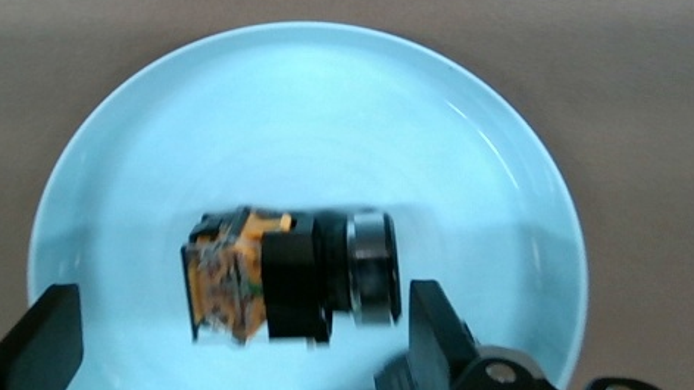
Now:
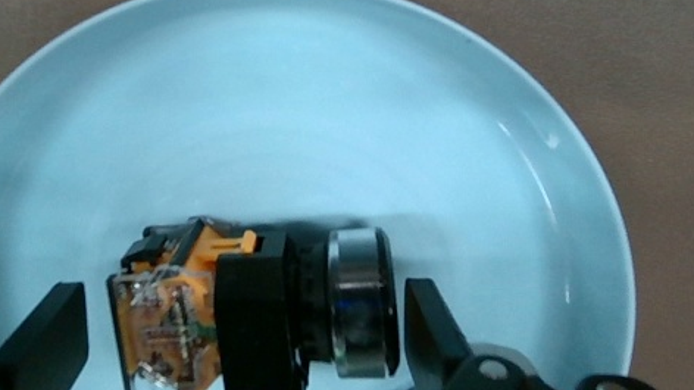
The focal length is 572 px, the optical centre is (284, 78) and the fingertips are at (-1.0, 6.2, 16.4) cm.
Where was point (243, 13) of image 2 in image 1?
[280, 48]
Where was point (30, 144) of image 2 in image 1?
[115, 151]
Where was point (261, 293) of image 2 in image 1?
[296, 260]
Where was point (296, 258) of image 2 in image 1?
[322, 235]
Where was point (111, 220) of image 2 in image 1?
[176, 208]
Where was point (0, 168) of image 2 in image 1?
[92, 170]
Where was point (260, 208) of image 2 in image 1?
[294, 198]
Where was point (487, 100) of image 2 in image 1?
[469, 114]
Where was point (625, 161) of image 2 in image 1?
[582, 162]
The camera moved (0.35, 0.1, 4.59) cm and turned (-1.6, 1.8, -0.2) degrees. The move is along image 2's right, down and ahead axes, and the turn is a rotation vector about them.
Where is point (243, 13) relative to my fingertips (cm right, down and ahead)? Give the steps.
In image 1: (280, 48)
Lens distortion: small, but there's too little parallax to triangulate reliably
Estimated depth ≈ 14.5 cm
Right of the camera = (x - centre x) × depth / focal length = (243 - 284) × 14.5 / 572 = -1.0 cm
Down from the camera = (y - centre y) × depth / focal length = (13 - 78) × 14.5 / 572 = -1.6 cm
From the fingertips = (right, down, depth) - fingertips = (-1.0, -1.6, 14.5) - (-1.0, 6.2, 16.4) = (0.0, -7.8, -1.9) cm
Between the fingers? no
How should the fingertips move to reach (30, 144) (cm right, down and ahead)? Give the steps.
In image 1: (115, 151)
Lens distortion: small
Without the rotation = (115, 151) rotated by (1.6, -1.8, 0.2) degrees = (96, 135)
Parallax in x = 96 - 30 = 66 px
Pixels from centre = 96 - 284 = -188 px
Depth = (focal length × move right - pixels from centre × move ahead) / parallax = (572 × 0.35 - (-188) × 4.59) / 66 = (200.2 - (-862.92)) / 66 = 1063.12 / 66 = 16.1 cm
Right of the camera = (x - centre x) × depth / focal length = (30 - 284) × 16.1 / 572 = -7.1 cm
Down from the camera = (y - centre y) × depth / focal length = (144 - 78) × 16.1 / 572 = 1.9 cm
From the fingertips = (right, down, depth) - fingertips = (-7.1, 1.9, 16.1) - (-1.0, 6.2, 16.4) = (-6.1, -4.3, -0.3) cm
Between the fingers? no
